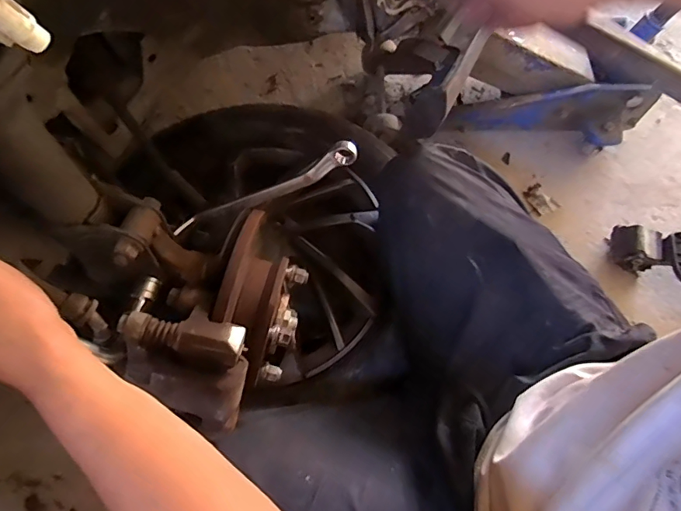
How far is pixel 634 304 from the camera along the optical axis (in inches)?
34.27

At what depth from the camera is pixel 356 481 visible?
459 mm

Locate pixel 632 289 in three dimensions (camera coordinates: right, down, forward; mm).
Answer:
(572, 66, 877)

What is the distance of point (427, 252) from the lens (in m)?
0.57

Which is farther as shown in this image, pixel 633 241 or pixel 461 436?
pixel 633 241

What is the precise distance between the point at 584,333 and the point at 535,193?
50.6cm

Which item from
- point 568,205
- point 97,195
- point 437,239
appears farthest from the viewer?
point 568,205

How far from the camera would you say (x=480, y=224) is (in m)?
0.54

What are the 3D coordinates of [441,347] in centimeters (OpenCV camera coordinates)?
(12.3, 11.2, 54.8)

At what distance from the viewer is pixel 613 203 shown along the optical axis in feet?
3.08

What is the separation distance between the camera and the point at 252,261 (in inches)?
19.75

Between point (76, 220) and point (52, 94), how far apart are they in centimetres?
24.0

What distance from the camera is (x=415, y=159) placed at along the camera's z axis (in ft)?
1.99

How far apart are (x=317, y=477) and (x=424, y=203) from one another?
0.34m

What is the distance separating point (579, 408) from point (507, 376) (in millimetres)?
116

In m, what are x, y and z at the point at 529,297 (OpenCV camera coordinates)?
(0.215, 0.047, 0.509)

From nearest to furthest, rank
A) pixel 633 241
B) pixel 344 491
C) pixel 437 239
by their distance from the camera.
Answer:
pixel 344 491 → pixel 437 239 → pixel 633 241

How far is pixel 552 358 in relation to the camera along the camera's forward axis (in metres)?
0.48

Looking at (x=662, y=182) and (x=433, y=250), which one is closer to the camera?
(x=433, y=250)

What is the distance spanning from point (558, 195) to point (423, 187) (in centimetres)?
50.4

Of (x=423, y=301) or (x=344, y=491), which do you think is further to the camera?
(x=423, y=301)

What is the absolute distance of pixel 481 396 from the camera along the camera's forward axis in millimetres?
488

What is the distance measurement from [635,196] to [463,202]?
1.999ft
